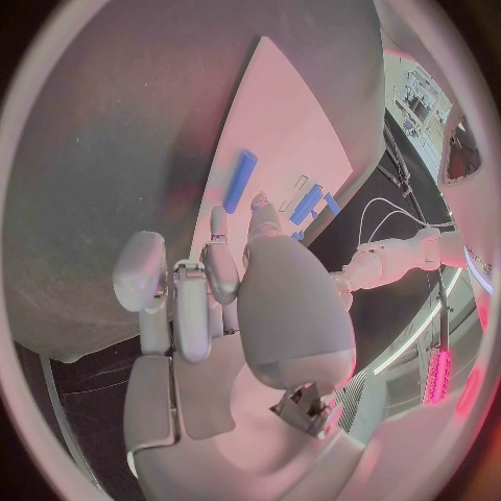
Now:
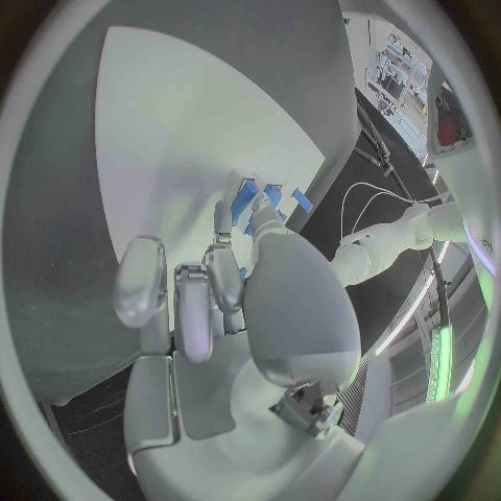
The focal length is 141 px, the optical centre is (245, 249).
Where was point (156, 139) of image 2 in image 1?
[264, 127]
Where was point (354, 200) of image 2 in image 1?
[373, 214]
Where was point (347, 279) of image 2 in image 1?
[359, 282]
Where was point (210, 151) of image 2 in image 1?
[288, 147]
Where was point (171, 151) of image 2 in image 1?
[269, 139]
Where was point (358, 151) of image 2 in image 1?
[381, 169]
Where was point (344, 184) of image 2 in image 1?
[366, 197]
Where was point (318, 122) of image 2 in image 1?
[353, 139]
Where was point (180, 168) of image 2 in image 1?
[269, 153]
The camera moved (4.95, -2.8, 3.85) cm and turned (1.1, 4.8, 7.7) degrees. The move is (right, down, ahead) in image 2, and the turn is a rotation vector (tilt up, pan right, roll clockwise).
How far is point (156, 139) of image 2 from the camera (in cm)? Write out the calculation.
In image 1: (264, 127)
Lens distortion: too large to triangulate
Depth ~ 6.4 cm
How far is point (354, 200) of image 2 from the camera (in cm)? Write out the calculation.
In image 1: (373, 214)
Lens distortion: too large to triangulate
Depth ~ 58.0 cm
